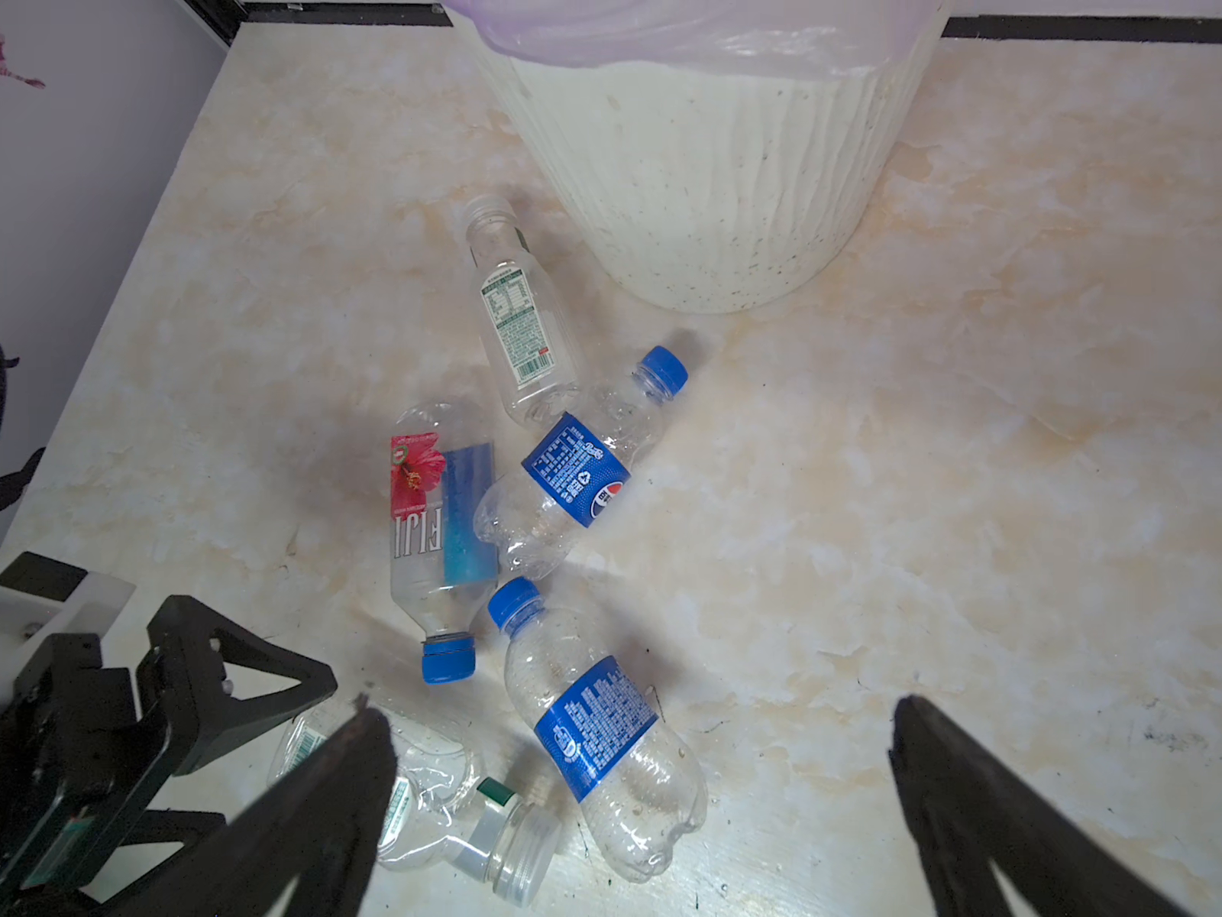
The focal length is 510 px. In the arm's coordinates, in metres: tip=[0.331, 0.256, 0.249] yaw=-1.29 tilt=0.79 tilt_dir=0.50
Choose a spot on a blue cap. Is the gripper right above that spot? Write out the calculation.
Blue cap: pixel (513, 601)
Where the gripper would land: (718, 643)
Offset right in the picture ≈ -0.118 m
Offset up in the picture ≈ 0.023 m
Picture right, in the arm's axes = (cos(yaw), sin(yaw)) = (cos(-1.29), sin(-1.29)) = (0.277, -0.961)
Picture up, in the arm's axes = (-sin(yaw), cos(yaw)) = (0.961, 0.277)
Move = offset right × picture right + offset up × picture up = -0.118 × (0.277, -0.961) + 0.023 × (0.961, 0.277) = (-0.011, 0.120) m
Goal = tip + move = (0.331, 0.256) + (-0.011, 0.120) = (0.320, 0.376) m
Distance to move = √((-0.011)² + 0.120²) = 0.121 m
Lined up (within 0.02 m)? 0.121 ≥ 0.02, so no
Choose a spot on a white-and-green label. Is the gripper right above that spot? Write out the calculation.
White-and-green label: pixel (525, 335)
Where the gripper would land: (718, 643)
Offset right in the picture ≈ -0.106 m
Offset up in the picture ≈ 0.172 m
Picture right, in the arm's axes = (cos(yaw), sin(yaw)) = (cos(-1.29), sin(-1.29)) = (0.277, -0.961)
Picture up, in the arm's axes = (-sin(yaw), cos(yaw)) = (0.961, 0.277)
Move = offset right × picture right + offset up × picture up = -0.106 × (0.277, -0.961) + 0.172 × (0.961, 0.277) = (0.136, 0.150) m
Goal = tip + move = (0.331, 0.256) + (0.136, 0.150) = (0.467, 0.406) m
Distance to move = √(0.136² + 0.150²) = 0.202 m
Lined up (within 0.02 m)? 0.202 ≥ 0.02, so no
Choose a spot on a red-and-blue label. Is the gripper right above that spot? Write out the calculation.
Red-and-blue label: pixel (435, 514)
Where the gripper would land: (718, 643)
Offset right in the picture ≈ -0.164 m
Offset up in the picture ≈ 0.071 m
Picture right, in the arm's axes = (cos(yaw), sin(yaw)) = (cos(-1.29), sin(-1.29)) = (0.277, -0.961)
Picture up, in the arm's axes = (-sin(yaw), cos(yaw)) = (0.961, 0.277)
Move = offset right × picture right + offset up × picture up = -0.164 × (0.277, -0.961) + 0.071 × (0.961, 0.277) = (0.023, 0.177) m
Goal = tip + move = (0.331, 0.256) + (0.023, 0.177) = (0.354, 0.433) m
Distance to move = √(0.023² + 0.177²) = 0.178 m
Lined up (within 0.02 m)? 0.178 ≥ 0.02, so no
